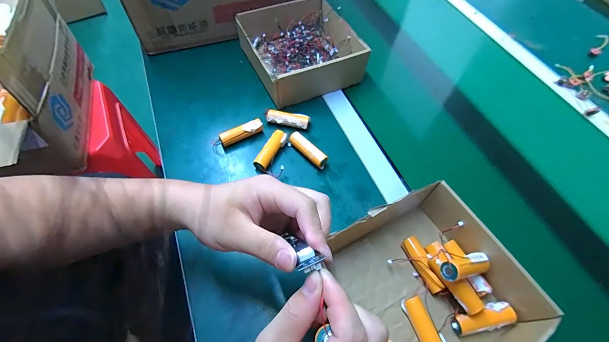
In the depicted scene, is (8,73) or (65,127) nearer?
(8,73)

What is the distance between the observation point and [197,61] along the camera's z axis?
604 mm

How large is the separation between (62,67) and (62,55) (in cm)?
3.7

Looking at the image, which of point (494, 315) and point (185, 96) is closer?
point (494, 315)

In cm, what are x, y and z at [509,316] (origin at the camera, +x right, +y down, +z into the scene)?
(24.1, 17.1, 34.3)

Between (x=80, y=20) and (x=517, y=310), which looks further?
(x=80, y=20)

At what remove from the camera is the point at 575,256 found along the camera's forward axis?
538 mm

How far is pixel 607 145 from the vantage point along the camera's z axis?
0.546 metres

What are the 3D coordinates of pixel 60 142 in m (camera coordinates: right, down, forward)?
(-0.482, -0.056, 0.577)

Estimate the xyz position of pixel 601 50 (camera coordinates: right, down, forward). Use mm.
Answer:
(669, -272, 659)

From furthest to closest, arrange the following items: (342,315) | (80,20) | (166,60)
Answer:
(80,20) > (166,60) > (342,315)

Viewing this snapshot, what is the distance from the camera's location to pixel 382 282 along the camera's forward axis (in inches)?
14.83

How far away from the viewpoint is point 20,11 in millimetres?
546

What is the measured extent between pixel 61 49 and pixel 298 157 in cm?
63.9

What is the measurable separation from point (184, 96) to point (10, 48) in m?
0.290

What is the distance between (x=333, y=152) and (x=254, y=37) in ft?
0.990

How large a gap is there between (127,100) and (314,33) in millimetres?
1656

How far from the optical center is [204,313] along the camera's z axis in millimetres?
356

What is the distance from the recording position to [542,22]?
0.730 meters

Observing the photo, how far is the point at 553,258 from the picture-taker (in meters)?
0.566

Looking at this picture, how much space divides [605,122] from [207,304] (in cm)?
75.7

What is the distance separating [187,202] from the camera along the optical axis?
26.5 cm

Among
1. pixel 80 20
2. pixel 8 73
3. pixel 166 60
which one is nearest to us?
pixel 8 73
